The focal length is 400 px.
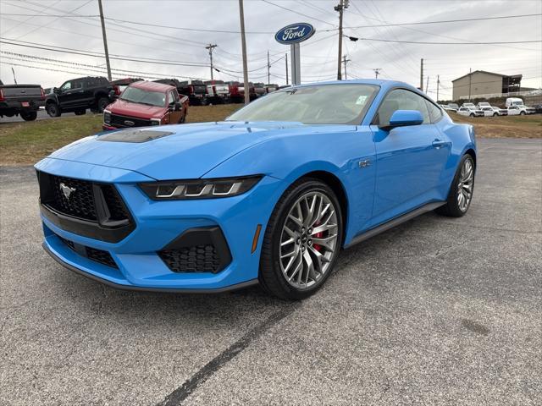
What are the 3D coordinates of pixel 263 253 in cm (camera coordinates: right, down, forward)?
(-4, 28, 223)

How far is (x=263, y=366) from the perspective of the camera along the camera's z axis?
1.88 m

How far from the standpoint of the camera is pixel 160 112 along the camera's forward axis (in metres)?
11.1

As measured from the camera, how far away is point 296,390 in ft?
5.66

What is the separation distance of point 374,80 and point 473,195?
2.98 m

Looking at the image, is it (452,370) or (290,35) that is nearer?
(452,370)

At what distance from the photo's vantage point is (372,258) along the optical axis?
3.22 m

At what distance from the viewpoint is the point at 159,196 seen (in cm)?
201

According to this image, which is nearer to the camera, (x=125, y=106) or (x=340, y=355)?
(x=340, y=355)

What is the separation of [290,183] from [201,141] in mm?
553

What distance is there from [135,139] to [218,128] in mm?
542

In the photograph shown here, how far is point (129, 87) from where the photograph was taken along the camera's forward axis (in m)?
12.1

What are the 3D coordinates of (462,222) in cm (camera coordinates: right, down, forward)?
(206, 20, 432)

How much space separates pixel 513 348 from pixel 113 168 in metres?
2.22

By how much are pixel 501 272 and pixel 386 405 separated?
183 centimetres

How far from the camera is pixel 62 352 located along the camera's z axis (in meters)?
2.01

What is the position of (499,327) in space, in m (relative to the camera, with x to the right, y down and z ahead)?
(1.25, 0.69, 2.20)

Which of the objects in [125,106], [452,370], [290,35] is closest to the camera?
[452,370]

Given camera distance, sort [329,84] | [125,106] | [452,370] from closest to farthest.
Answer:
[452,370] → [329,84] → [125,106]

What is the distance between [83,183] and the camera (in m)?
2.18

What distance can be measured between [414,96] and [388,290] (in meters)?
2.18

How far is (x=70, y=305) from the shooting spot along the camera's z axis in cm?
247

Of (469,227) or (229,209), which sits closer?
(229,209)
